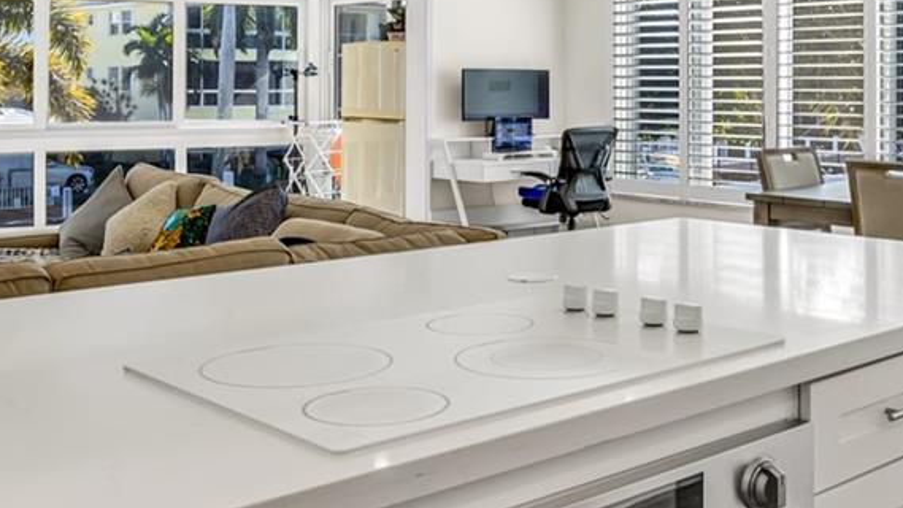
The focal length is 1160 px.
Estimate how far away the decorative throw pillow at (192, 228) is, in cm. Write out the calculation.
Edge pixels: (151, 249), (225, 208)
Real size ≈ 36.8 cm
Size in the image = √((225 − 151)² + (249 − 208)²) = 85 px
Distance from the camera = focal length × real size ÷ size in the image = 1160 × 36.8 ÷ 85 = 502.2 cm
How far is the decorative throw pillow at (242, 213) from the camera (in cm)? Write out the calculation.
Edge pixels: (208, 226), (288, 213)
Real size ≈ 32.3 cm
Size in the image = √((288 − 208)² + (226 − 213)²) = 81 px
Distance from the camera = focal length × real size ÷ size in the image = 1160 × 32.3 ÷ 81 = 462.6 cm
